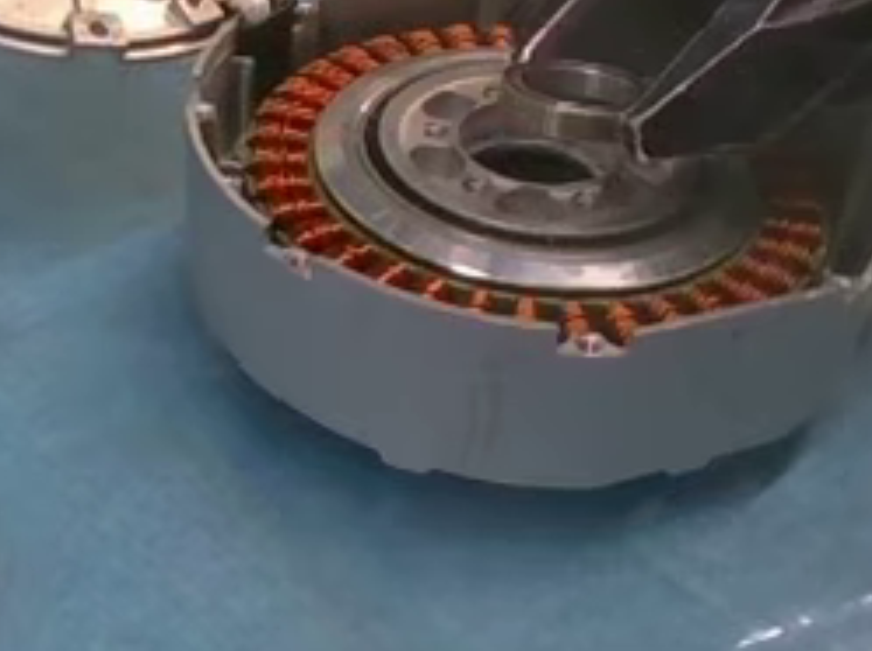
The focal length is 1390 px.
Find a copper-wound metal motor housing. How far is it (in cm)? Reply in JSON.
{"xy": [509, 323], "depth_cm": 15.1}
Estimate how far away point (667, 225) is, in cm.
17.3
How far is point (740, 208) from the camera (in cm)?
17.5
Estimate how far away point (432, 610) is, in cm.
16.7
